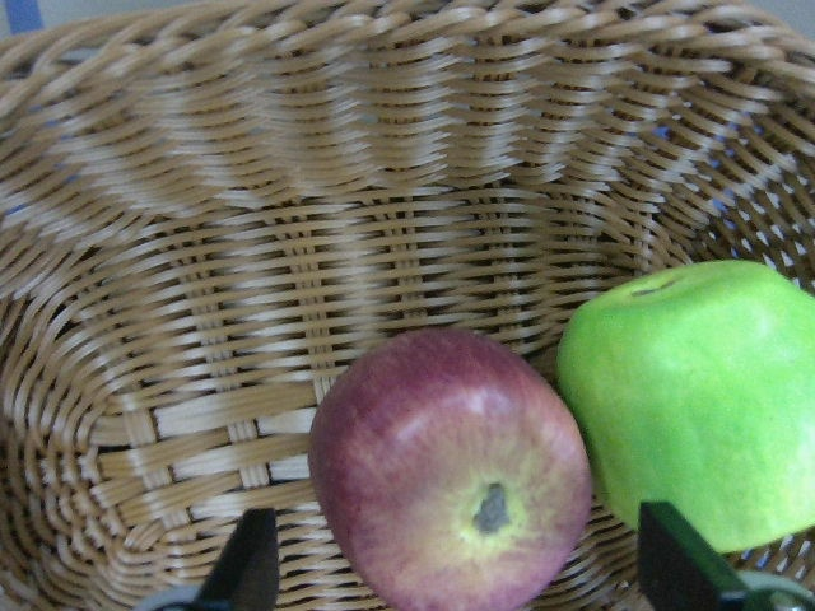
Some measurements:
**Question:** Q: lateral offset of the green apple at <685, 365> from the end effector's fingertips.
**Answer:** Should be 6.0cm right.

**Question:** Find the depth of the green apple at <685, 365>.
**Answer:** 15.5cm, roughly.

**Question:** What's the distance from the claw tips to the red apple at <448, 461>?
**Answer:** 2.8cm from the fingertips.

